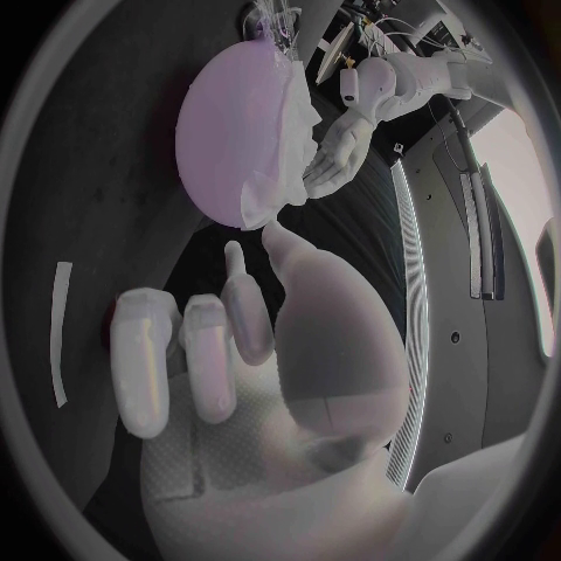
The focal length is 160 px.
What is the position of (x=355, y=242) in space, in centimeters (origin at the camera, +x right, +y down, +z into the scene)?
(54.0, -20.4, 98.2)

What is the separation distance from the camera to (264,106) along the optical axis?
0.09 meters

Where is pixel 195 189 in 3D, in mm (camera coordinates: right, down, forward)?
(-84, -75, 140)

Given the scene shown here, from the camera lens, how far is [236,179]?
5.02 inches

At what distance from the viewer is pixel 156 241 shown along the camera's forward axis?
0.20 m

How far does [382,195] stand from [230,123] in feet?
6.23

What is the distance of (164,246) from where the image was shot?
236mm

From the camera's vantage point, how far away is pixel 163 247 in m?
0.23

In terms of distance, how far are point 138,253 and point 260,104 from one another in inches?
8.46

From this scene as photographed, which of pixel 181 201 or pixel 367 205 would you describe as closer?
pixel 181 201

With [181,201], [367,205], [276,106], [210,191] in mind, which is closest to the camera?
[276,106]

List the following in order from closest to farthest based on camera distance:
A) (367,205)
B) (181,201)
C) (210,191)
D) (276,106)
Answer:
(276,106), (210,191), (181,201), (367,205)

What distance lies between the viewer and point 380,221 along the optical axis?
122.2 cm

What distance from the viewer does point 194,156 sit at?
0.12m

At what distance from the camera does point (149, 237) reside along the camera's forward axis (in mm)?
184

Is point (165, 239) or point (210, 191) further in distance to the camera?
point (165, 239)

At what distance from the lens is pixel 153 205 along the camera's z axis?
16.3cm

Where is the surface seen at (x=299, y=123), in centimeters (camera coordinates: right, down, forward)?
(2.2, -12.2, 12.3)

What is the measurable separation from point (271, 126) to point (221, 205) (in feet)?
0.26

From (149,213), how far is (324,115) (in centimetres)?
201.1

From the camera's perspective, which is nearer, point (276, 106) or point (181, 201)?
point (276, 106)

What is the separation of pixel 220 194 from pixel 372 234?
1.28 metres
